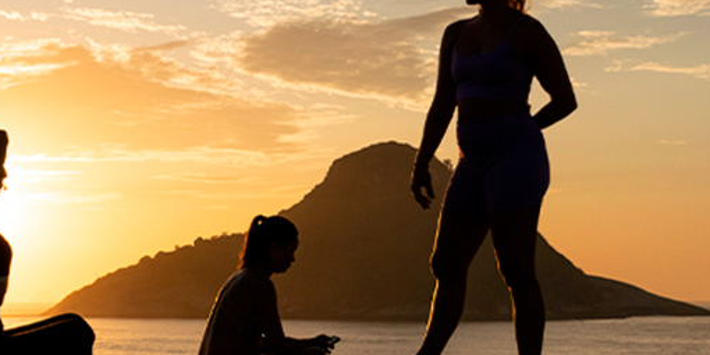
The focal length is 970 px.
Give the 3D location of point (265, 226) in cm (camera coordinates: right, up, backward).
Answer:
(-57, -31, -613)

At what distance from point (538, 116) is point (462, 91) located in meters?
0.46

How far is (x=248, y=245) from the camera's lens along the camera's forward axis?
20.3ft

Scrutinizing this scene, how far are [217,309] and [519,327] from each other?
189 cm

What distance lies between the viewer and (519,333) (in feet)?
17.8

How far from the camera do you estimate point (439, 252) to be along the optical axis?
5.91 m

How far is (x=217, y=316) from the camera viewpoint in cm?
607

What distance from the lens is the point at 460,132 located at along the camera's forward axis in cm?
571

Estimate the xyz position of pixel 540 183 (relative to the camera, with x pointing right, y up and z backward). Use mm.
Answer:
(1047, -31, -5452)

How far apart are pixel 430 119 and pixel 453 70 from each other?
0.48 metres

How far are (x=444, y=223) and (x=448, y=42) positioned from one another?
1106mm

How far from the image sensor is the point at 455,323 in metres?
5.91

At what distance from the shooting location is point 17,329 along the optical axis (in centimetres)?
570

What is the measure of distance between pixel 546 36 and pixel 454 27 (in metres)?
0.68

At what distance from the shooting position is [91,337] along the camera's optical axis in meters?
5.62

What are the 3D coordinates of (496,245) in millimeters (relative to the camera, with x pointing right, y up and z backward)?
(812, -392, -5561)

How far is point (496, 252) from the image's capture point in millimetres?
5459
